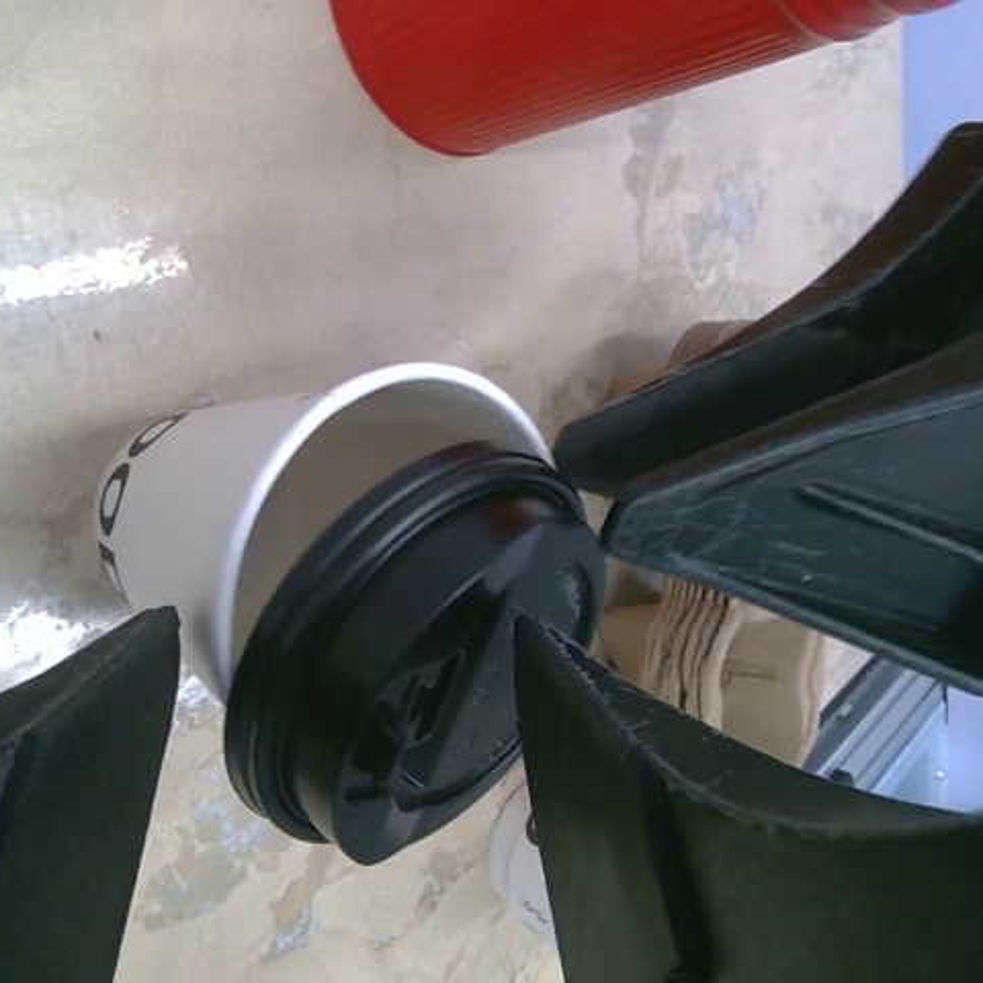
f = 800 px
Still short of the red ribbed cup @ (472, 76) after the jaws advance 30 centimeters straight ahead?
no
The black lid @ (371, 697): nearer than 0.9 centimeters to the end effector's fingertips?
no
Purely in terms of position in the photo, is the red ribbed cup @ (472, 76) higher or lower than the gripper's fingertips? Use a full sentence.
The red ribbed cup @ (472, 76) is higher in the photo.
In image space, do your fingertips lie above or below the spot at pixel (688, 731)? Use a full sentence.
The fingertips appear above the spot at pixel (688, 731) in the photo.
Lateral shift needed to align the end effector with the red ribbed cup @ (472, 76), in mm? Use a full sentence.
The arm's lateral step to align the jaws with the red ribbed cup @ (472, 76) is 35 millimeters to the right.
